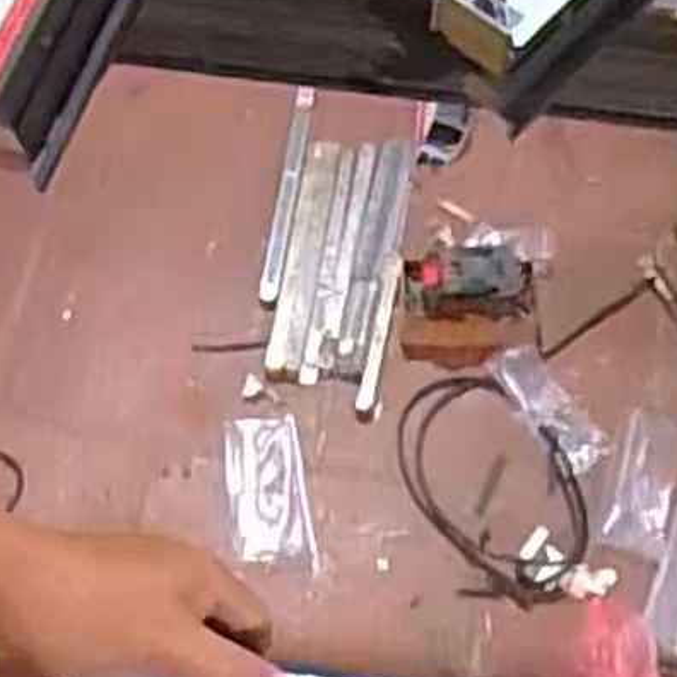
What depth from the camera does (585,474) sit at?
1538mm

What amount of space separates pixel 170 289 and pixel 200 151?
0.223 metres

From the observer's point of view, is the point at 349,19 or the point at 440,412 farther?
the point at 440,412

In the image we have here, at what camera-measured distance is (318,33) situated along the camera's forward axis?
70.7 cm

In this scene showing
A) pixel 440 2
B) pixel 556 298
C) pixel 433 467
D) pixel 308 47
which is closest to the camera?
pixel 440 2

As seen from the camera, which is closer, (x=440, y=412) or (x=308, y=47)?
(x=308, y=47)

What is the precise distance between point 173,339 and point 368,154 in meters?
0.359

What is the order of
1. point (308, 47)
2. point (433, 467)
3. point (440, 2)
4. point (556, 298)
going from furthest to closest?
point (556, 298) → point (433, 467) → point (308, 47) → point (440, 2)

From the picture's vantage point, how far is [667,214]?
169.8 cm

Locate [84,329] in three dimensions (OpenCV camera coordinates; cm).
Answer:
(-30.2, -1.2, 159.5)

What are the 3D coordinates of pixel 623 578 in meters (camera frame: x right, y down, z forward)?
(0.319, 0.269, 1.477)

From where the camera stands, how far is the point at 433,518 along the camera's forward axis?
1513 millimetres

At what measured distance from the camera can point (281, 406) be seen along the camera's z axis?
5.124 ft

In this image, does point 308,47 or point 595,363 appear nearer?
point 308,47

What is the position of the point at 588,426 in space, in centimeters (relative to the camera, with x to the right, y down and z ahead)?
(29.8, 10.5, 156.3)

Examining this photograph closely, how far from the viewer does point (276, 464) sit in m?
1.533

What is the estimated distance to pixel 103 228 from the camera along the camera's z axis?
1.666 metres

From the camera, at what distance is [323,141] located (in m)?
1.764

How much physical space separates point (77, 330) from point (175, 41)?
0.898 meters

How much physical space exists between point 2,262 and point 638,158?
822 millimetres

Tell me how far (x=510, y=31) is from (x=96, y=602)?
32.1 centimetres

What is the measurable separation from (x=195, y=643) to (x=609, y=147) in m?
1.272

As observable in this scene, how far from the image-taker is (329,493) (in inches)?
59.92
